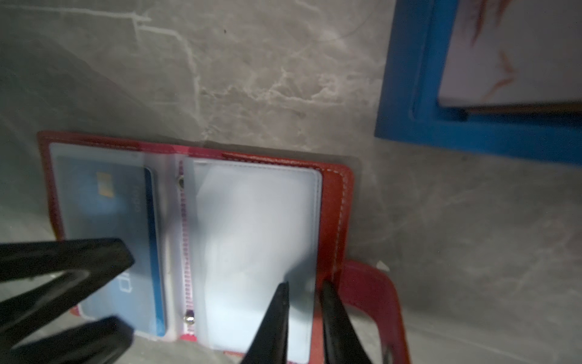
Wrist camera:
Prompt: Is the blue card seen at (109, 202) within 0.04m of the gripper's line of approach?
Response: nope

Prompt: The card holder seen at (334, 202) — how far ahead of the fingertips along the approach axis, in metres? Use a full sentence.
Response: Looking down the gripper's axis, the fingertips are behind the card holder seen at (334, 202) by 0.012m.

Prompt: How far does the hand need to go straight ahead to be even with the blue card seen at (109, 202), in metres? Use a full sentence.
Response: For the fingertips to be even with the blue card seen at (109, 202), the arm must advance 0.019m.

Prompt: What's the distance from the claw tips to the snap tab strap seen at (369, 290), in metres? Use a full sentence.
Response: From the fingertips, the distance to the snap tab strap seen at (369, 290) comes to 0.030m.

Prompt: The card holder seen at (334, 202): does the gripper go up or down in its camera picture to point straight at it? Use a full sentence.
Response: To point straight at the card holder seen at (334, 202), the robot's hand shifts in its camera picture up.

Prompt: From the wrist camera, does the card holder seen at (334, 202) show up left or right of the gripper? Use a full sentence.
Response: The card holder seen at (334, 202) lies to the gripper's right.

